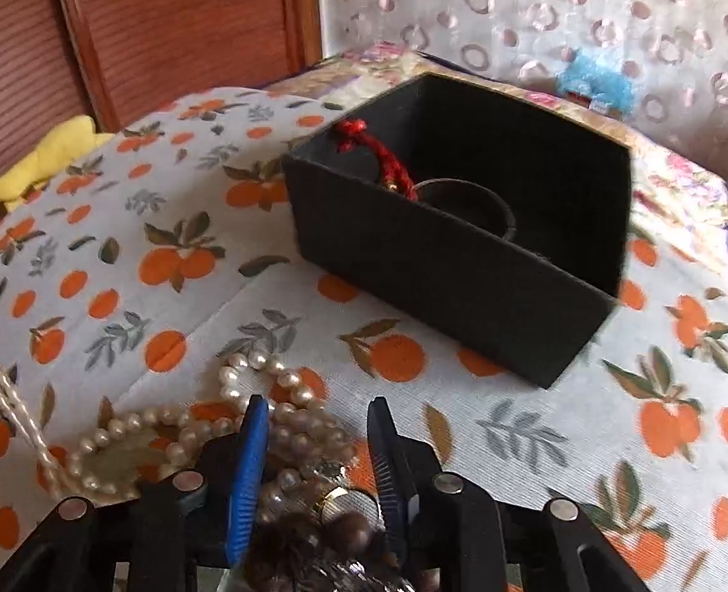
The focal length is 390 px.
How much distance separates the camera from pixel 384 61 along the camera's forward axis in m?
1.122

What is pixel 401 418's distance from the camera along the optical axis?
0.133m

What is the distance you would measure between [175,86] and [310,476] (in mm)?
1007

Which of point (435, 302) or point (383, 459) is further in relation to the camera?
point (435, 302)

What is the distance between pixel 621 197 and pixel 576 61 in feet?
6.219

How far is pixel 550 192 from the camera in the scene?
0.197 metres

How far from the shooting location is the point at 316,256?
172 mm

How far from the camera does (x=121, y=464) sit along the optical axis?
0.114 m

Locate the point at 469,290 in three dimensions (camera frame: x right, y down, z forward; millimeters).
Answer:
(36, -2, 128)

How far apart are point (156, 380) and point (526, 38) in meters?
2.040

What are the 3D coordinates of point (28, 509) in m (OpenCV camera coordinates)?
(-0.135, 0.088, 0.095)

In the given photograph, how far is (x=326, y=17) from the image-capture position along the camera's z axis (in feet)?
5.974

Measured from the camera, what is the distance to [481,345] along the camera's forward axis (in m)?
0.144

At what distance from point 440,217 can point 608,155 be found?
129 mm

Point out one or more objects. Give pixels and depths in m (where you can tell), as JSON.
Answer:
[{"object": "pearl necklace", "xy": [170, 424]}, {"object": "black box", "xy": [446, 273], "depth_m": 0.129}]

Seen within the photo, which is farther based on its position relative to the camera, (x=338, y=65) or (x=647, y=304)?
(x=338, y=65)

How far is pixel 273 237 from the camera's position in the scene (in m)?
0.192

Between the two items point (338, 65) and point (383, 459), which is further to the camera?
point (338, 65)
